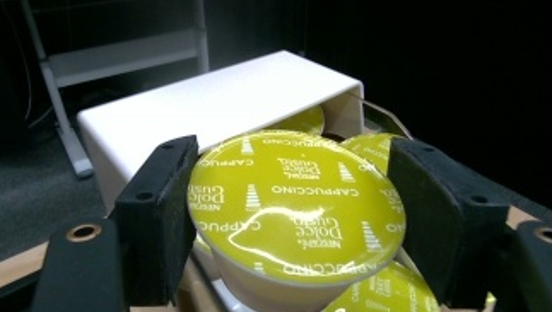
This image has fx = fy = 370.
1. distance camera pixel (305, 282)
2.5 in
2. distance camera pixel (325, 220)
2.9 in
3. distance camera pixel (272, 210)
2.9 in
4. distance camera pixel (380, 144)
7.6 in
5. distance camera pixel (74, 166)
57.9 in
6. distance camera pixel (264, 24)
87.8 in
